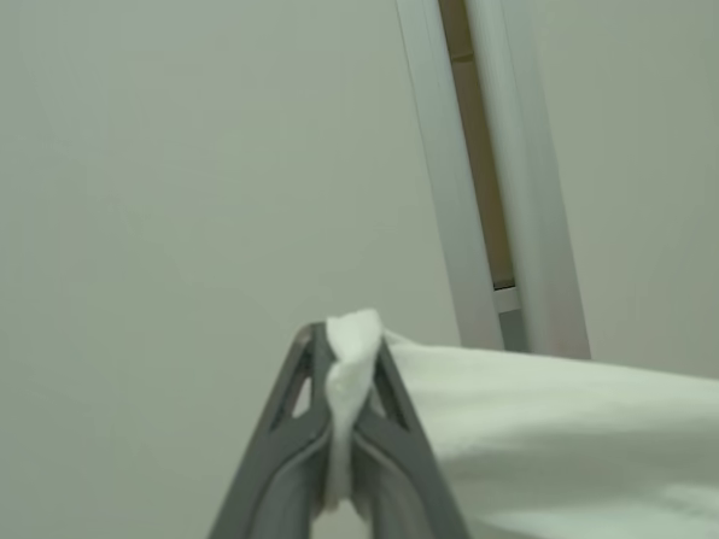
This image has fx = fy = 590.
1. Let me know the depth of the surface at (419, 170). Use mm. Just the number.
399
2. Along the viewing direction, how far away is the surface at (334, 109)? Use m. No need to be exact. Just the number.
0.39
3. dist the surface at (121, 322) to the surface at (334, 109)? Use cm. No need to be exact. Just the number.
19
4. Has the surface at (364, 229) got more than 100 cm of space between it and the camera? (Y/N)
N
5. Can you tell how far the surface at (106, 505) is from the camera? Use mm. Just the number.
342
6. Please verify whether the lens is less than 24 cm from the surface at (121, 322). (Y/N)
N
